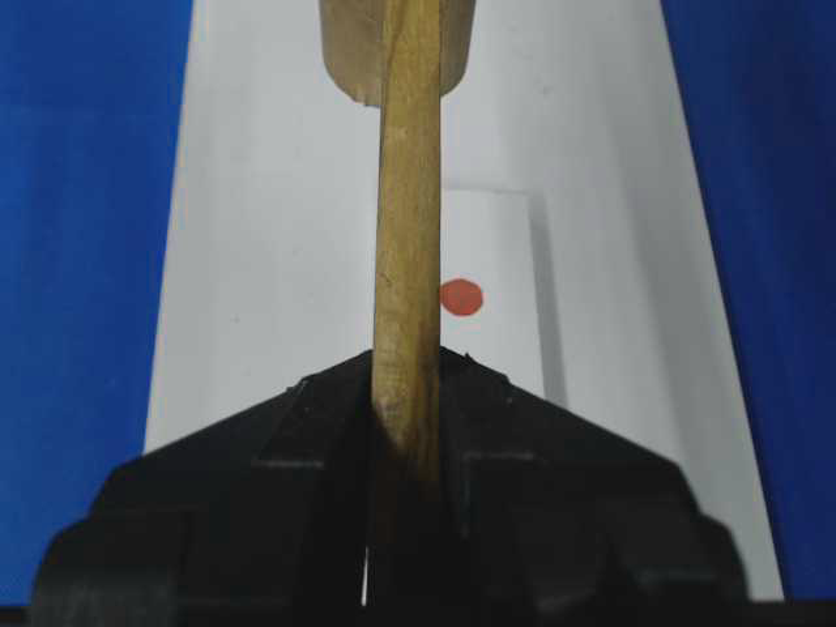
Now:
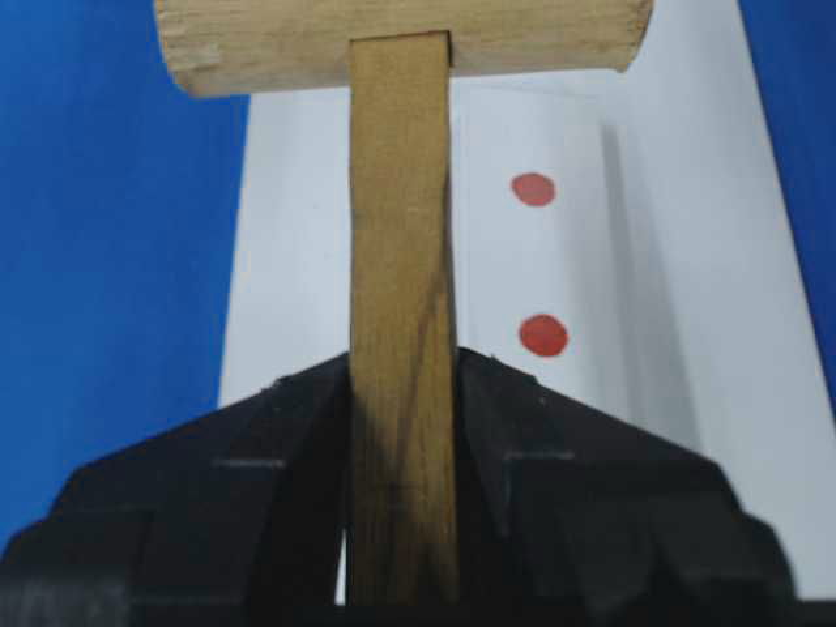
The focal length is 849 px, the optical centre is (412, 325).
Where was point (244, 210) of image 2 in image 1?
[166, 326]
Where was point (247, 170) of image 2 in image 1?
[169, 281]
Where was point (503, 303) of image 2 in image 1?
hidden
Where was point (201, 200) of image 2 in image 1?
[122, 315]
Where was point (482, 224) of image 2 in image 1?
hidden
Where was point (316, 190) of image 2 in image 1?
[241, 300]
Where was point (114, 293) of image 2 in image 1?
[31, 420]
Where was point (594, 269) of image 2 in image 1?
[524, 380]
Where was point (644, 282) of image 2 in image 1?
[577, 388]
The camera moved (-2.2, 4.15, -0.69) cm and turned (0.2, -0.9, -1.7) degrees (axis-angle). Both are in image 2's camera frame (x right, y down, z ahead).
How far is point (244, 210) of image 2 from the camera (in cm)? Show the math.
Same point in image 1: (166, 326)
Lens distortion: small
With the camera's turn undone = (166, 326) rotated by (-0.2, 0.9, 1.7) degrees = (180, 322)
Parallax in y = 322 - 210 = 112 px
Pixels from centre = 322 - 325 = -3 px
Depth = (focal length × move down - pixels from centre × move ahead) / parallax = (849 × 4.15 - (-3) × (-0.69)) / 112 = (3523.35 - 2.07) / 112 = 3521.28 / 112 = 31.4 cm
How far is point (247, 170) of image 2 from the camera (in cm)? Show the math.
Same point in image 1: (169, 281)
Lens distortion: small
With the camera's turn undone = (169, 281) rotated by (-0.2, 0.9, 1.7) degrees = (185, 277)
Parallax in y = 277 - 170 = 107 px
Pixels from centre = 277 - 325 = -48 px
Depth = (focal length × move down - pixels from centre × move ahead) / parallax = (849 × 4.15 - (-48) × (-0.69)) / 107 = (3523.35 - 33.12) / 107 = 3490.23 / 107 = 32.6 cm
